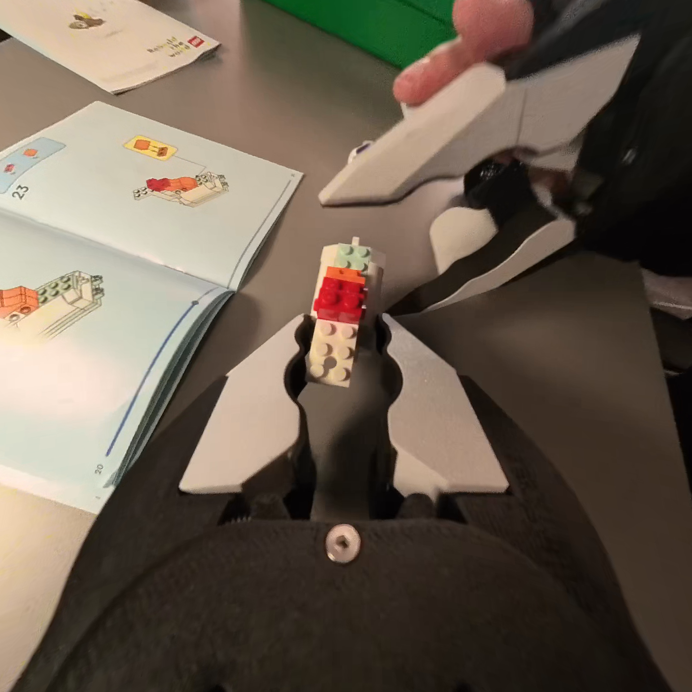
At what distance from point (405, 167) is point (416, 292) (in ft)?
0.26

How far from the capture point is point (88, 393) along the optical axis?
12.6 cm

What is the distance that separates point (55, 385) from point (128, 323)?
0.123 ft

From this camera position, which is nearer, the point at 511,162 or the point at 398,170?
the point at 398,170

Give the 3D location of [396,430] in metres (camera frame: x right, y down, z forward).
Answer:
(0.013, 0.022, 0.076)

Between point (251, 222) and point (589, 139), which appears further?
point (251, 222)

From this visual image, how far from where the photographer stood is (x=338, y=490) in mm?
144

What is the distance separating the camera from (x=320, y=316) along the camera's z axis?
0.11 metres

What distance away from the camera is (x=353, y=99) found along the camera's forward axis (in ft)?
0.98

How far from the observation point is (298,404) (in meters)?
0.08

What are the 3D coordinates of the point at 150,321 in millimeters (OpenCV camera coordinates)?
(-93, -12, 138)

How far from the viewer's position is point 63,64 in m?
0.24

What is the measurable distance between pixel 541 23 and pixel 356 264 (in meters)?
0.10

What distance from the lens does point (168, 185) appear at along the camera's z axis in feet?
0.67

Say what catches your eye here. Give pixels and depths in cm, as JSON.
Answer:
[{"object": "open instruction booklet", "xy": [150, 224], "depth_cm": 18.7}, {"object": "grey table", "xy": [374, 112], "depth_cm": 29.5}, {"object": "small lego assembly", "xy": [338, 299], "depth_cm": 10.8}]

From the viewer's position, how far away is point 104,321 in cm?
13.4

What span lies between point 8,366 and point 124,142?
0.604ft
